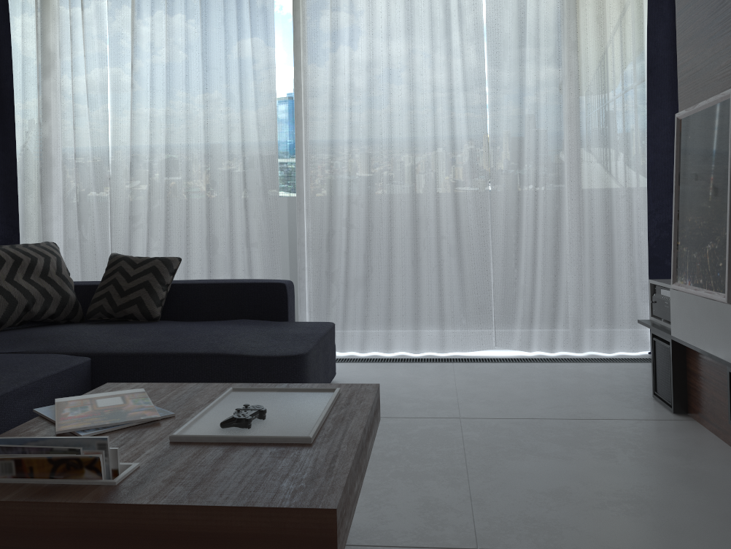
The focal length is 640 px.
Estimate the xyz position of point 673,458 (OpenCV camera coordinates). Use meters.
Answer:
(1.01, 0.60, 2.17)

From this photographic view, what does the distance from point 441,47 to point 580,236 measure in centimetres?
140

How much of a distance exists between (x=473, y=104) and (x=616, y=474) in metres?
2.39

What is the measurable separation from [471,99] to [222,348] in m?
2.16

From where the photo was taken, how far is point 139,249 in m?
4.14

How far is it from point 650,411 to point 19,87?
4.15m

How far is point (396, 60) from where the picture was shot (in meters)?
3.85

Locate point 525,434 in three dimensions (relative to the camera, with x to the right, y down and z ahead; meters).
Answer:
(0.59, 0.59, 2.45)

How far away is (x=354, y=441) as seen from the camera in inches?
53.5

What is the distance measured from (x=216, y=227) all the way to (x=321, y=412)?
8.87 ft

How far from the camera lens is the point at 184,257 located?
13.4 feet

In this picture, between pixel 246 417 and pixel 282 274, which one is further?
pixel 282 274

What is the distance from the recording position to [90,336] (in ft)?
9.22

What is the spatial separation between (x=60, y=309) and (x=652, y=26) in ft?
11.8

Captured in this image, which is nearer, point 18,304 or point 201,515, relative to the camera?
point 201,515

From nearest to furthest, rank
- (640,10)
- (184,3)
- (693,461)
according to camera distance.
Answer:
1. (693,461)
2. (640,10)
3. (184,3)

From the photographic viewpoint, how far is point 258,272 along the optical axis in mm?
4050

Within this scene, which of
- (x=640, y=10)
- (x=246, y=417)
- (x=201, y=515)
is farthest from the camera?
(x=640, y=10)

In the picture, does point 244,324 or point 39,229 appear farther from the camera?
point 39,229

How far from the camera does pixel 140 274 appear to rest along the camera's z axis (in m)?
3.34

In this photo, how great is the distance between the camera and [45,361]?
246 centimetres

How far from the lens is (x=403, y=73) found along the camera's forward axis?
384 cm

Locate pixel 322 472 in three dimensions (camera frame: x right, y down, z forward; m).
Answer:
(-0.08, 0.35, 1.20)
